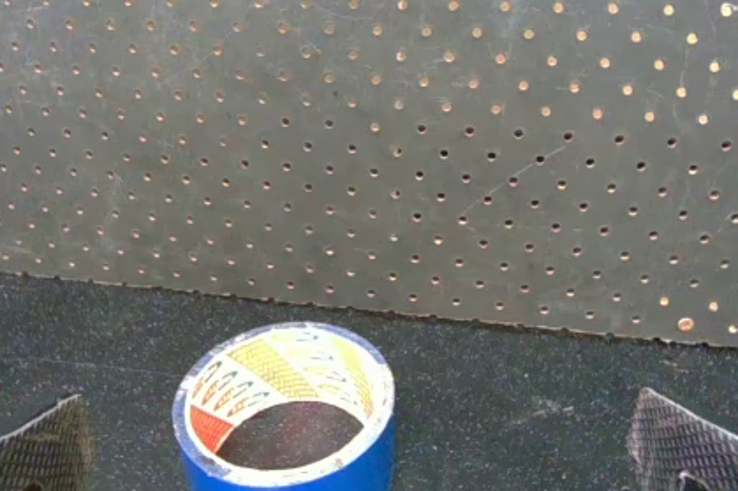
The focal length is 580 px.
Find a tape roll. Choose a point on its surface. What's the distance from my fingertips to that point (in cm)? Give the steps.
Where the fingertips would meet: at (363, 401), depth: about 9.9 cm
Tape roll: at (284, 421), depth: about 28.9 cm
Ahead = object depth - fingertip depth = 28.9 - 9.9 = 19.0 cm
Right of the fingertips: about -3.9 cm
Down from the fingertips: about 6.9 cm
Total distance = sqrt(ahead^2 + right^2 + down^2) = sqrt(19.0^2 + (-3.9)^2 + 6.9^2) = 20.6 cm
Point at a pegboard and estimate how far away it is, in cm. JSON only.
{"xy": [553, 118], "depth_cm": 29.6}
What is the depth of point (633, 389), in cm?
30.1
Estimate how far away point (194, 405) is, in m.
0.242
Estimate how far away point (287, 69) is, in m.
0.314
